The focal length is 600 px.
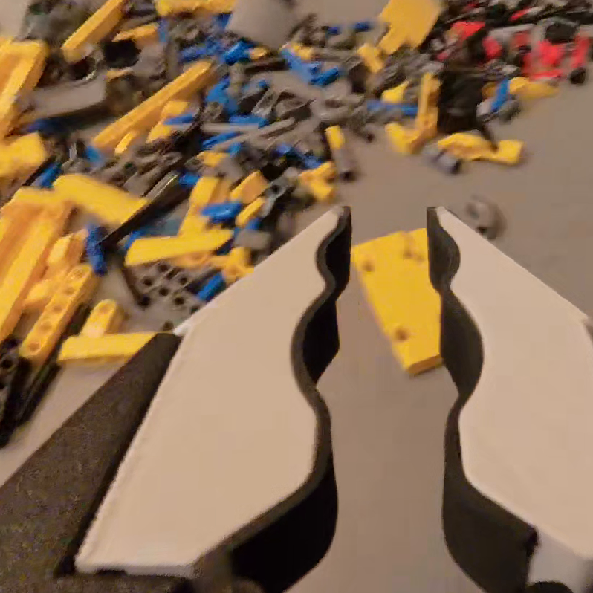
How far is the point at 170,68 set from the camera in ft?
1.057

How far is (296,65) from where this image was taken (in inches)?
11.93

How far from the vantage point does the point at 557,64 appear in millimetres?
283

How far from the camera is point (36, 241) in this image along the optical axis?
0.254 meters

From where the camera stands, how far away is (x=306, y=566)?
0.078 meters

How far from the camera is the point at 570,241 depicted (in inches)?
8.72

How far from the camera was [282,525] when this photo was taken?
70 mm

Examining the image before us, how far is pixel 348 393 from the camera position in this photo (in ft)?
0.660
